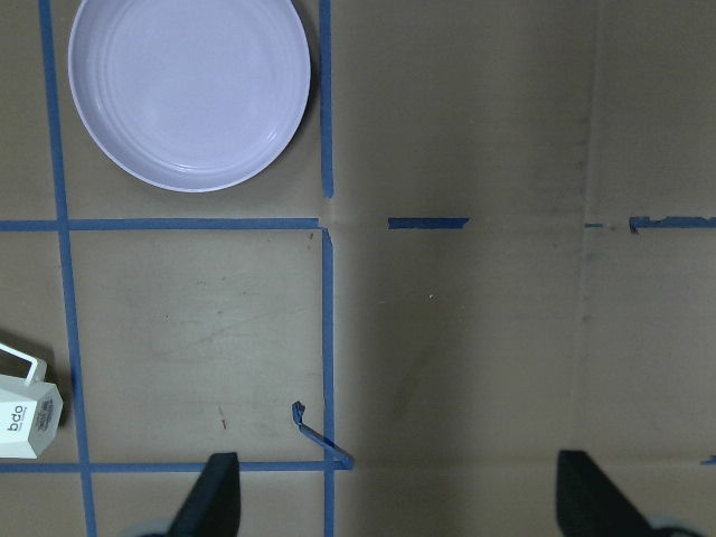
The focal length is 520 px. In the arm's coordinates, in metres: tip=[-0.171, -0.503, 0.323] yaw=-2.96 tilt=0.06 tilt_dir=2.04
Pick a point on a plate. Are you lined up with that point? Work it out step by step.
Plate: pixel (190, 88)
Going straight down, the gripper lands at: (368, 276)
Error right in the image ~ -0.153 m
Error up in the image ~ 0.169 m
Image right, in the arm's axes = (cos(yaw), sin(yaw)) = (cos(-2.96), sin(-2.96)) = (-0.984, -0.181)
Image up, in the arm's axes = (-sin(yaw), cos(yaw)) = (0.181, -0.984)
Move = error right * image right + error up * image up = -0.153 * (-0.984, -0.181) + 0.169 * (0.181, -0.984) = (0.181, -0.139) m
Target = tip + move = (-0.171, -0.503) + (0.181, -0.139) = (0.010, -0.642) m
Distance to move = sqrt(0.181**2 + (-0.139)**2) = 0.228 m
Lined up (within 0.02 m)? 0.228 >= 0.02, so no
